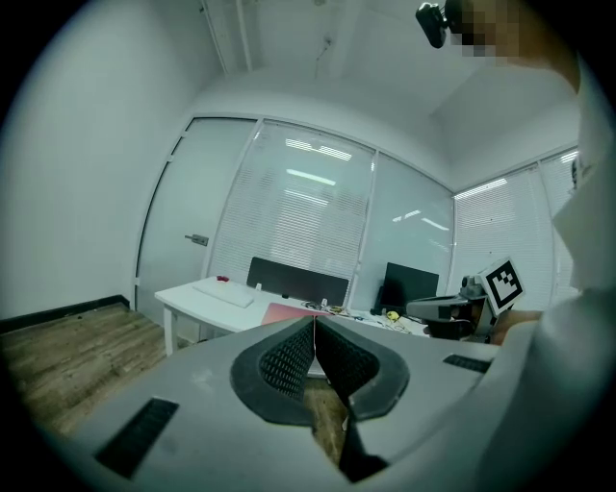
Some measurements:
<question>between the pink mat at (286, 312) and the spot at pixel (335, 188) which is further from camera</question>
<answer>the spot at pixel (335, 188)</answer>
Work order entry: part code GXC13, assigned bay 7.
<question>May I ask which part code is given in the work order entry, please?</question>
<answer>Part code GXC13.</answer>
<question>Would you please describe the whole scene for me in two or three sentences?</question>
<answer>This is a wide, fisheye view of a white-walled office-like room with a wood-look floor and glass panels backed by blinds. A light-coloured table with some items on it stands near the panels, with dark screen-like panels behind it. A gripper with dark textured fingers fills the foreground, and part of a person and another device with a square tag appear on the right.</answer>
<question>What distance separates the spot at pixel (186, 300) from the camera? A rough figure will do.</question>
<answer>547 millimeters</answer>
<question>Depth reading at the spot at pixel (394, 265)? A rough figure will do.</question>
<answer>1083 millimeters</answer>
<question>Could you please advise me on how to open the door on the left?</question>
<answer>Please take hold of the lever handle and turn it gently before moving the door.</answer>
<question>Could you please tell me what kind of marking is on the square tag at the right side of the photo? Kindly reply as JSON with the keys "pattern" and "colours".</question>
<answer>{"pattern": "blocky, pixel-like square marker", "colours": ["black", "white"]}</answer>
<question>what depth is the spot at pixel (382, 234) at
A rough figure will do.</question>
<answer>1243 millimeters</answer>
